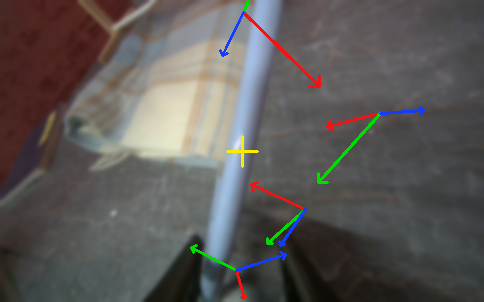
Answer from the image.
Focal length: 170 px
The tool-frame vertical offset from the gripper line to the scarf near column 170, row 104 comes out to 4.8cm up.
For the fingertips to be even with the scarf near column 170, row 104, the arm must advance 11.0cm.
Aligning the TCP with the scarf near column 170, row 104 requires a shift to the left.
